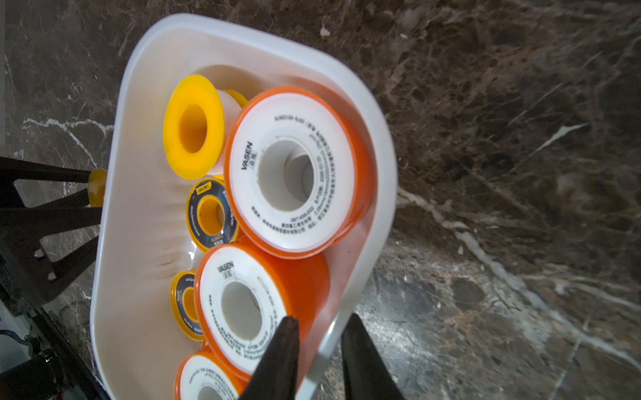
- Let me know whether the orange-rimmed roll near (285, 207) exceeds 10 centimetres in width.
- No.
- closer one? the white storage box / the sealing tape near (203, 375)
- The sealing tape.
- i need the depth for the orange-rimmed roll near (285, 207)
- 11 centimetres.
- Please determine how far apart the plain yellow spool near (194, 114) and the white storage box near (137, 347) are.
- 18 centimetres.
